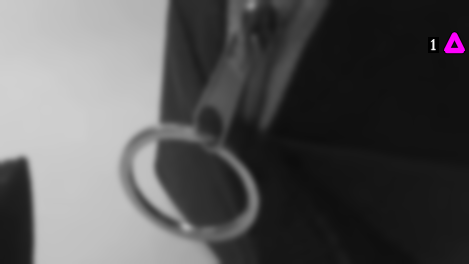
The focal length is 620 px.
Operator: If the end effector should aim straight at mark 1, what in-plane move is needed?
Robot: right: 2.0 inches / up: 1.4 inches
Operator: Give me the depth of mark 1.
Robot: 4.0 inches
